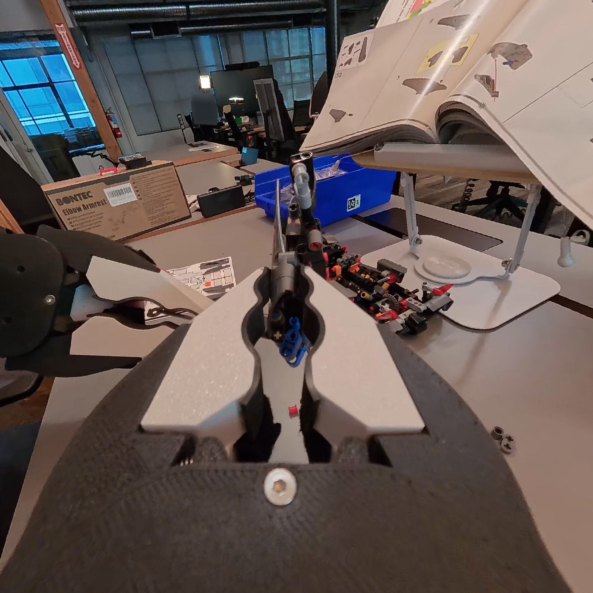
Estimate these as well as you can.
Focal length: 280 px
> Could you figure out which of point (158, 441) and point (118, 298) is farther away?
point (118, 298)
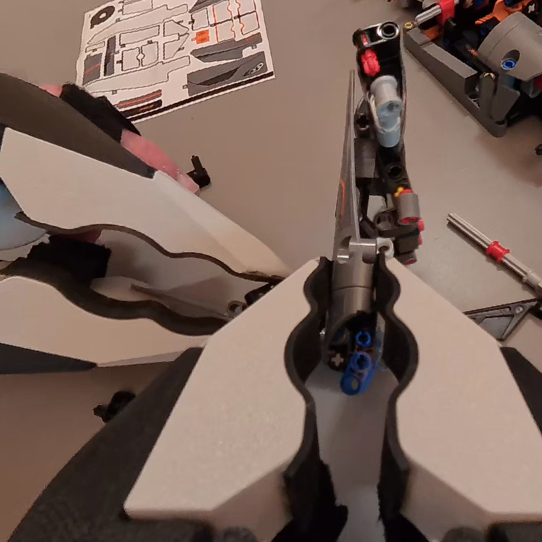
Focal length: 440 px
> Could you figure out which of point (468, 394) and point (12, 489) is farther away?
point (12, 489)
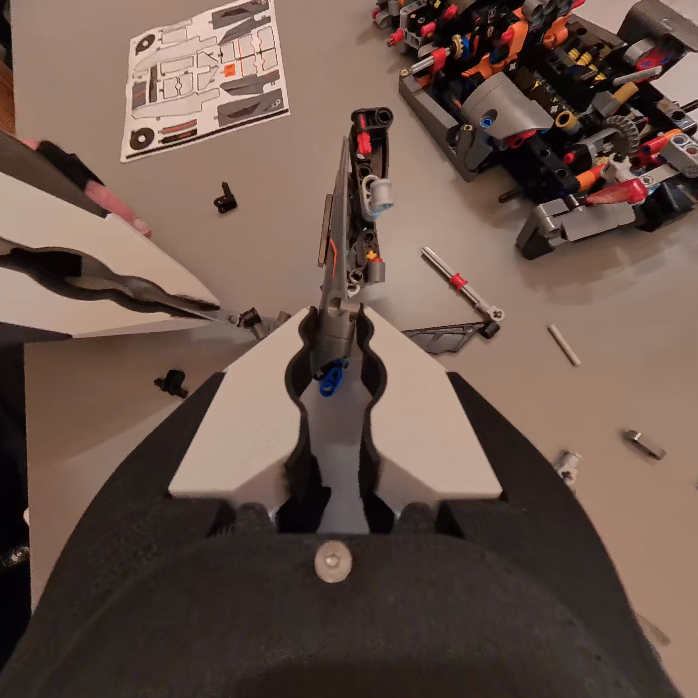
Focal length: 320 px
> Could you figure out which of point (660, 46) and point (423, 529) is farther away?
point (660, 46)
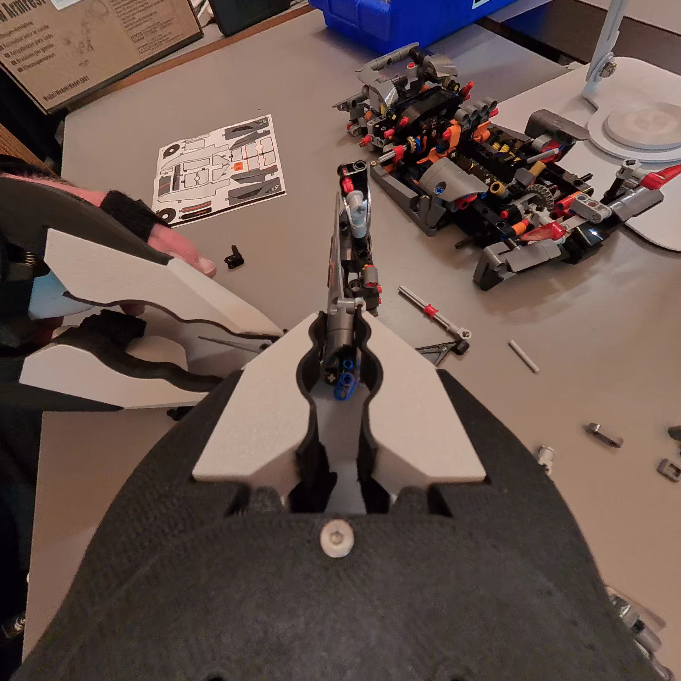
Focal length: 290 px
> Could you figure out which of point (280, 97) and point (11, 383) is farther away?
point (280, 97)
